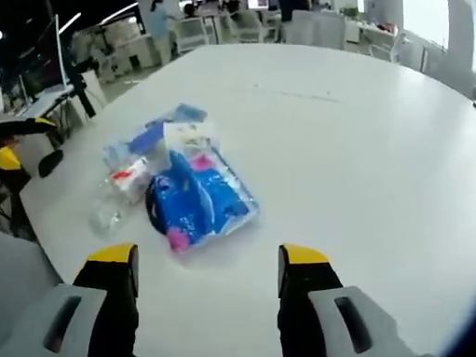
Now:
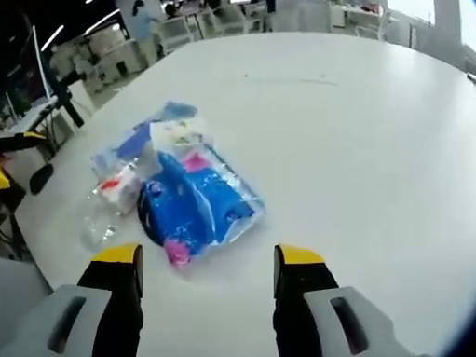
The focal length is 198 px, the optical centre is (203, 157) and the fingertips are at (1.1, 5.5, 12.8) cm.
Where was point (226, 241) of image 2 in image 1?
[223, 233]
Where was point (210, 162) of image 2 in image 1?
[215, 164]
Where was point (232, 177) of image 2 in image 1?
[233, 179]
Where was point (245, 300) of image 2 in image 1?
[240, 289]
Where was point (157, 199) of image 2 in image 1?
[164, 193]
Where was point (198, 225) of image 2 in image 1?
[200, 217]
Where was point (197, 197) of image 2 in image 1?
[201, 193]
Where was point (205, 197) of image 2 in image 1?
[208, 193]
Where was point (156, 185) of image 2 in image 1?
[164, 180]
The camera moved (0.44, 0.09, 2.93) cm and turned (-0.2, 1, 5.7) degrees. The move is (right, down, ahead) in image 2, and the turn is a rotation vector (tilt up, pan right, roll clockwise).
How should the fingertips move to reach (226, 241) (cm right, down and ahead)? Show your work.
Same point in image 1: (223, 233)
Lens distortion: too large to triangulate
Estimated depth: about 16.1 cm
Right of the camera: about 2.0 cm
Down from the camera: about 7.4 cm
From the fingertips = (right, down, depth) - fingertips = (2.0, 7.4, 16.1) - (1.1, 5.5, 12.8) = (0.9, 1.9, 3.3) cm
Is that point where the fingertips would close? no
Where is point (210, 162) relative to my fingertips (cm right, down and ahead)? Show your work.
Same point in image 1: (215, 164)
Lens distortion: small
With the camera's turn undone = (215, 164) rotated by (0.2, -1, -5.7) degrees = (212, 162)
Shift in x = 212 - 210 = 2 px, too small to triangulate
Estimated depth: about 23.1 cm
Right of the camera = (x - centre x) * depth / focal length = (210 - 203) * 23.1 / 198 = 0.8 cm
Down from the camera = (y - centre y) * depth / focal length = (162 - 157) * 23.1 / 198 = 0.6 cm
From the fingertips = (right, down, depth) - fingertips = (0.8, 0.6, 23.1) - (1.1, 5.5, 12.8) = (-0.3, -4.9, 10.3) cm
Is that point where the fingertips would close? no
